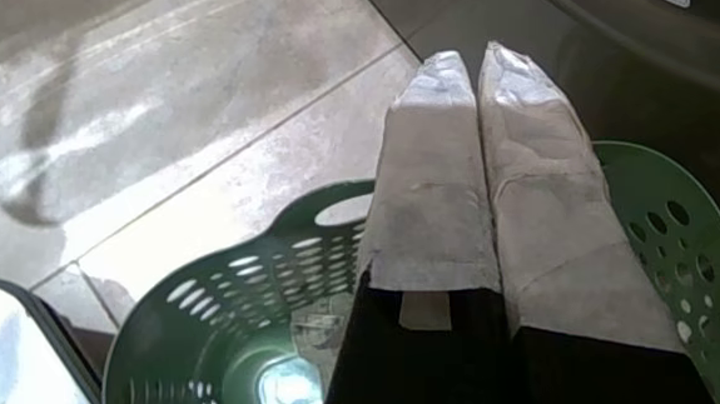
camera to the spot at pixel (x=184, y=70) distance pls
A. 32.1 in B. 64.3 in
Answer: A.
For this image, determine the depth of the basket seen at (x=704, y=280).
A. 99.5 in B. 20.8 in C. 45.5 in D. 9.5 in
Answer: B.
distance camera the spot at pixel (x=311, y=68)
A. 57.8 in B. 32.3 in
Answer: B.
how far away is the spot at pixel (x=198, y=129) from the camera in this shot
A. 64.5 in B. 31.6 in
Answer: B.
